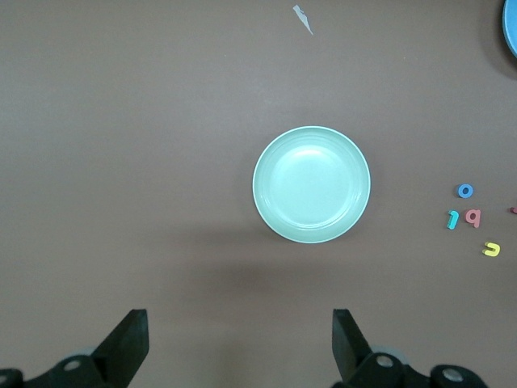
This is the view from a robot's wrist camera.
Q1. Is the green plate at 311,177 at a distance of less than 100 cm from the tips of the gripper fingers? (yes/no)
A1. Yes

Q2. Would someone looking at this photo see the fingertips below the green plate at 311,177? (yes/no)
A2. Yes

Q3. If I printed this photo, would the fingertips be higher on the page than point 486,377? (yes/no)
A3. Yes

